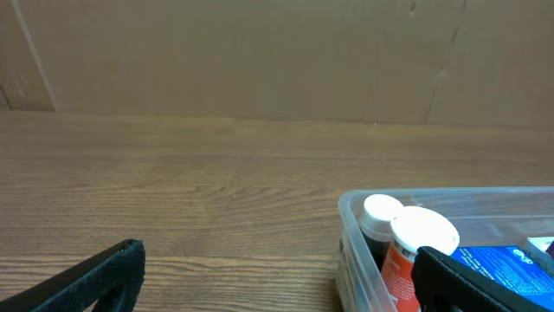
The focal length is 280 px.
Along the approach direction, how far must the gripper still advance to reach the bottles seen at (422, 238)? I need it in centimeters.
4.1

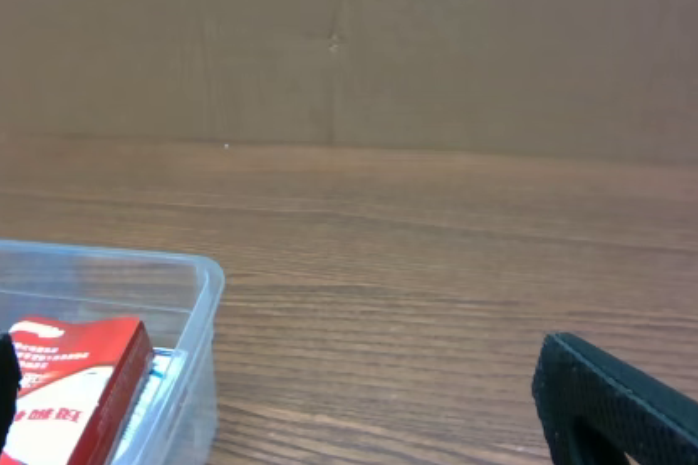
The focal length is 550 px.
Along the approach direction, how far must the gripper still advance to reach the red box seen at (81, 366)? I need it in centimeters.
11.6

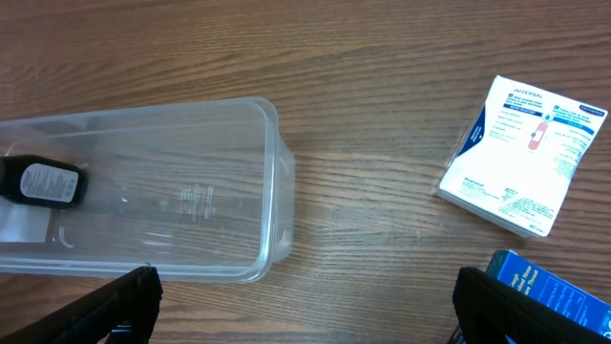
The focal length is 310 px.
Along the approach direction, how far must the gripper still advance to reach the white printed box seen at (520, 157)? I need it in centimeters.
14.7

